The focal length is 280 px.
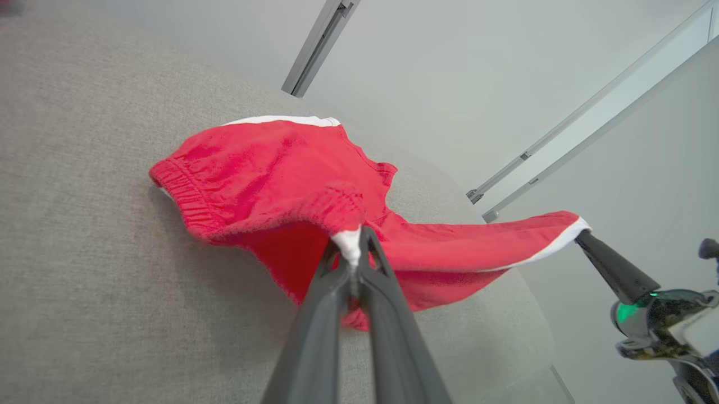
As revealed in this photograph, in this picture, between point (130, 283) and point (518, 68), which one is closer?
point (130, 283)

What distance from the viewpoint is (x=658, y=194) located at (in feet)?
2.651

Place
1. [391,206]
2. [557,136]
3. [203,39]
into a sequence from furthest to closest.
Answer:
[557,136]
[203,39]
[391,206]

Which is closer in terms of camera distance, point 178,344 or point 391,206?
point 178,344

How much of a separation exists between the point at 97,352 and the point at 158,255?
2.36 inches

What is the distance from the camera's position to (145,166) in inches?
7.91

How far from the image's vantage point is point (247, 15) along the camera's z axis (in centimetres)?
58.3

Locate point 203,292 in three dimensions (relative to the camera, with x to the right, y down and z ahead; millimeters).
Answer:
(-102, 51, 179)

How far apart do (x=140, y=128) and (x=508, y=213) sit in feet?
4.218

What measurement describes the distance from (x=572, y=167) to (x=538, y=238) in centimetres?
105.2

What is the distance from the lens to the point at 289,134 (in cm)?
27.8

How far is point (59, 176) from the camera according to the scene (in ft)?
0.531

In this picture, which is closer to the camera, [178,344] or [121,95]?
[178,344]

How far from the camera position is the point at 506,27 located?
751 millimetres

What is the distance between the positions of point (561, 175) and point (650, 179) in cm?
26.5

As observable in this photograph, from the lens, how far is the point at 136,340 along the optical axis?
0.478 ft

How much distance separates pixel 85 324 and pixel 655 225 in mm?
1249

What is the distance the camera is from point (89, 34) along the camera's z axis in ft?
0.829

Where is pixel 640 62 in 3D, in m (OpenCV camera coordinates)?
(0.995, -0.538, 0.898)

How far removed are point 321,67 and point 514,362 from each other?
76.0 cm

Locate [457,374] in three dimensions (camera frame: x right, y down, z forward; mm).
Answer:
(105, 168, 285)

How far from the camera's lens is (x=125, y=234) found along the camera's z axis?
0.551 ft

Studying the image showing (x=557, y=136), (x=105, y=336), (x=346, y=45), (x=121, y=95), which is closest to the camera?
(x=105, y=336)
